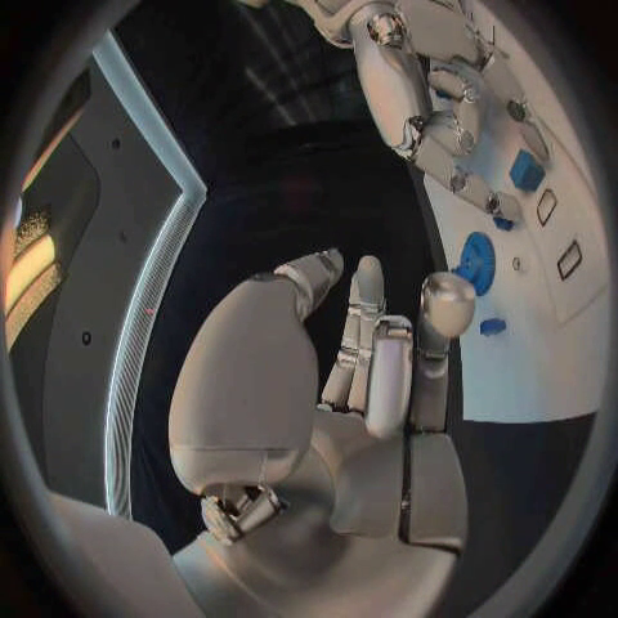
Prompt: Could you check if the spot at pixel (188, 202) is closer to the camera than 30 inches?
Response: No

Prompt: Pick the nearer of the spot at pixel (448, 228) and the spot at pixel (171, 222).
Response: The spot at pixel (448, 228) is in front.

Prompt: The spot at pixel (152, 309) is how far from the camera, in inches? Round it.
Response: It's 37 inches away.

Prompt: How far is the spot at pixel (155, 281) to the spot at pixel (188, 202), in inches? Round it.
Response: Just about 24 inches.

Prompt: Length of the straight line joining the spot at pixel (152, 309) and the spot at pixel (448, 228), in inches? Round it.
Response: Straight line: 60 inches.

